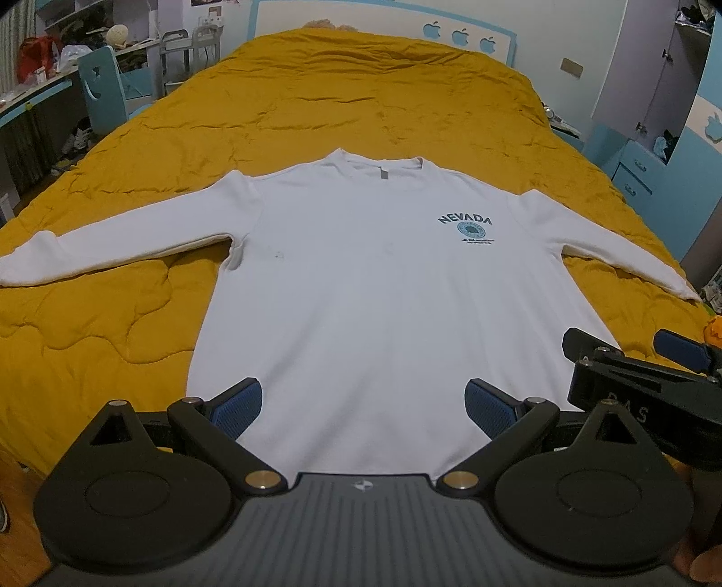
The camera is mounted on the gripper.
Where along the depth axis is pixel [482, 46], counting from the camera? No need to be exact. 155cm
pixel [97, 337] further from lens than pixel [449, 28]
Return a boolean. false
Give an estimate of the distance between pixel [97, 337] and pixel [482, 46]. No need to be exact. 229cm
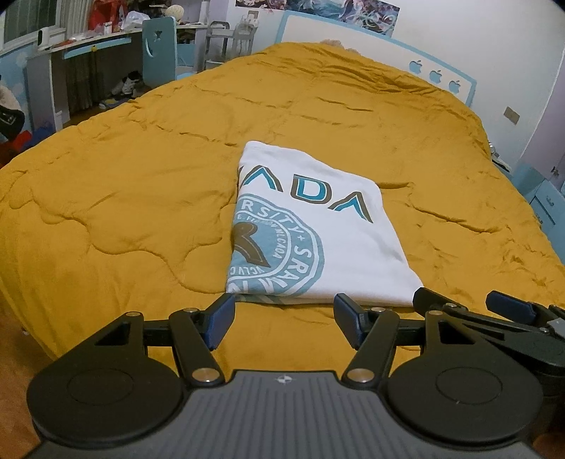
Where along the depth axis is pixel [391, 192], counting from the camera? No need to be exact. 56cm
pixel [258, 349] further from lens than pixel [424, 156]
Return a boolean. false
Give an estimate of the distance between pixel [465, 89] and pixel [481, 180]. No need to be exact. 137cm
